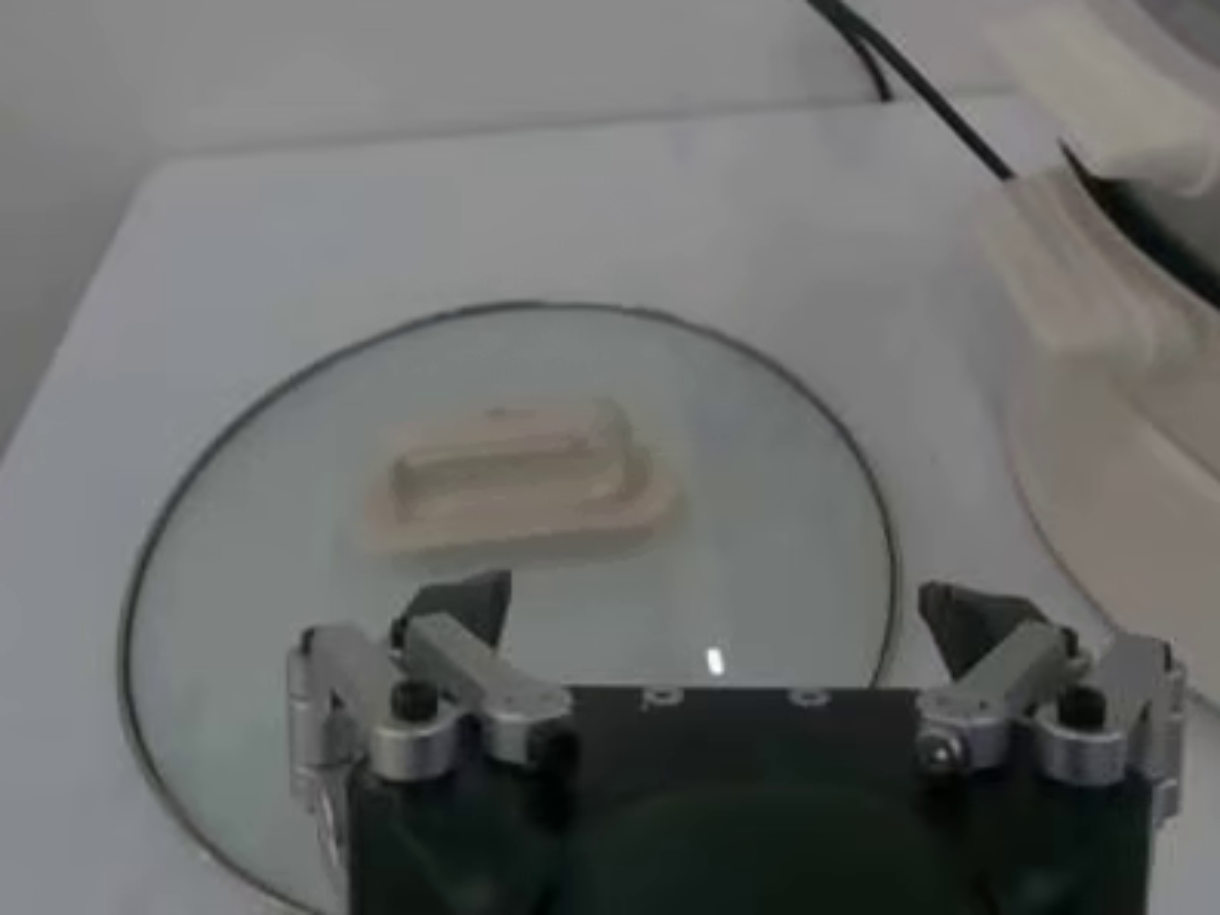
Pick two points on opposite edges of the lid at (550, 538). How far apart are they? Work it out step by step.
Physical size ~ 27.8 cm
Opposite edges: (126, 713), (836, 421)
Size in pixels = sqrt((836 - 126)**2 + (713 - 421)**2) = 768 px
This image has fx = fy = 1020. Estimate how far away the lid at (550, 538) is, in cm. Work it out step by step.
Depth = focal length * physical size / size in pixels = 1020 * 27.8 / 768 = 36.9 cm
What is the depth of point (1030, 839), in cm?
13.6
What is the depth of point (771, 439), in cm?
41.5
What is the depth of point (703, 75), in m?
0.606
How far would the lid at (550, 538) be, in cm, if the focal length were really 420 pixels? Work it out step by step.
Depth = focal length * physical size / size in pixels = 420 * 27.8 / 768 = 15.2 cm
